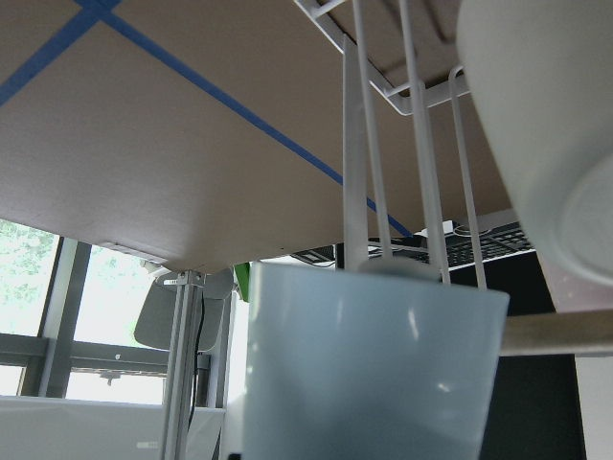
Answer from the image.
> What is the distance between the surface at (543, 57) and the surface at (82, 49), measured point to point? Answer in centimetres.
Around 26.3 cm, point to point.
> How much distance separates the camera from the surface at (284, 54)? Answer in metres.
I'd say 0.265 m.
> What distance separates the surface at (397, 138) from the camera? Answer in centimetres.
It's roughly 34.9 cm from the lens.
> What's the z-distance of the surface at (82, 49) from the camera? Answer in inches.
About 10.4 in.
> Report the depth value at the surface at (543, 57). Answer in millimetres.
About 92 mm from the camera.
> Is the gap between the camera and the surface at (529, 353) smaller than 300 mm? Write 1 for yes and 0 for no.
1
